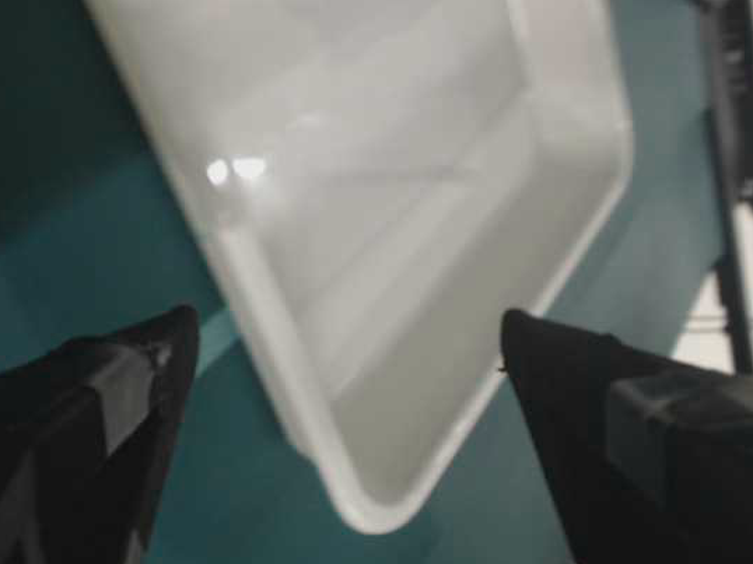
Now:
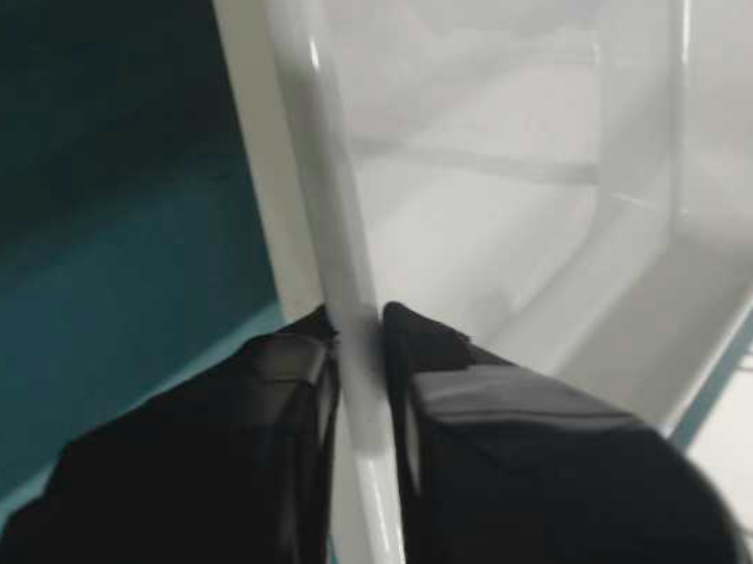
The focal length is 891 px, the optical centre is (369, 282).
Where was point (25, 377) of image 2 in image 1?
[129, 292]
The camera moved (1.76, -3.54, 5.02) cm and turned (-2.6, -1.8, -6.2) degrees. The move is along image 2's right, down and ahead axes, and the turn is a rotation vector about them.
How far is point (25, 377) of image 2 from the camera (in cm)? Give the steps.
In image 1: (129, 292)
Lens distortion: small
Corrected for the turn = (129, 292) rotated by (2.6, 1.8, 6.2) degrees = (161, 227)
Shift in y = 227 - 377 = -150 px
Pixels from centre = 227 - 282 = -55 px
Depth = (focal length * move down - pixels from centre * move ahead) / shift = (891 * (-3.54) - (-55) * 5.02) / (-150) = (-3154.14 - (-276.1)) / (-150) = -2878.04 / (-150) = 19.2 cm
